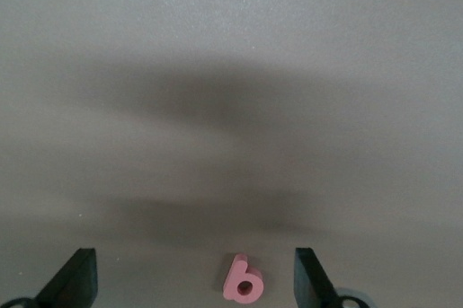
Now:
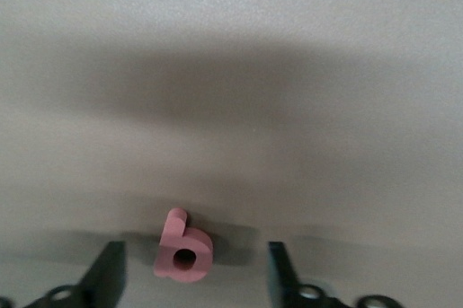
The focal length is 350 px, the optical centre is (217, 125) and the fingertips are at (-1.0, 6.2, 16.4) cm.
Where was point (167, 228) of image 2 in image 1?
[233, 267]
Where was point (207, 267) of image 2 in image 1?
[260, 292]
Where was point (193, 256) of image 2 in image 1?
[251, 286]
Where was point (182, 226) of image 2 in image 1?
[245, 266]
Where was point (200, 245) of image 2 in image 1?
[256, 278]
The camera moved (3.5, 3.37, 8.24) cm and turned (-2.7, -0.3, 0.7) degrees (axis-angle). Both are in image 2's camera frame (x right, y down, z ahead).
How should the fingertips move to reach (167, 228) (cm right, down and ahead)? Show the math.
Match in image 1: (233, 267)
Lens distortion: small
Corrected for the turn = (233, 267) rotated by (2.7, 0.3, -0.7) degrees = (236, 248)
Shift in x = 236 - 167 = 69 px
Pixels from centre = 236 - 217 = 19 px
Depth = (focal length * move right - pixels from centre * move ahead) / shift = (350 * 3.5 - 19 * 8.24) / 69 = (1225 - 156.56) / 69 = 1068.44 / 69 = 15.5 cm
Right of the camera = (x - centre x) * depth / focal length = (167 - 217) * 15.5 / 350 = -2.2 cm
Down from the camera = (y - centre y) * depth / focal length = (228 - 125) * 15.5 / 350 = 4.6 cm
Offset = (right, down, depth) - fingertips = (-2.2, 4.6, 15.5) - (-1.0, 6.2, 16.4) = (-1.2, -1.6, -0.9) cm
Is that point where the fingertips would close? maybe
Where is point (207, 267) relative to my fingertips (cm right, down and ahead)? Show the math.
Match in image 1: (260, 292)
Lens distortion: small
Corrected for the turn = (260, 292) rotated by (2.7, 0.3, -0.7) degrees = (263, 272)
Shift in x = 263 - 207 = 56 px
Pixels from centre = 263 - 217 = 46 px
Depth = (focal length * move right - pixels from centre * move ahead) / shift = (350 * 3.5 - 46 * 8.24) / 56 = (1225 - 379.04) / 56 = 845.96 / 56 = 15.1 cm
Right of the camera = (x - centre x) * depth / focal length = (207 - 217) * 15.1 / 350 = -0.4 cm
Down from the camera = (y - centre y) * depth / focal length = (267 - 125) * 15.1 / 350 = 6.1 cm
Offset = (right, down, depth) - fingertips = (-0.4, 6.1, 15.1) - (-1.0, 6.2, 16.4) = (0.6, -0.1, -1.3) cm
Is that point where the fingertips would close? yes
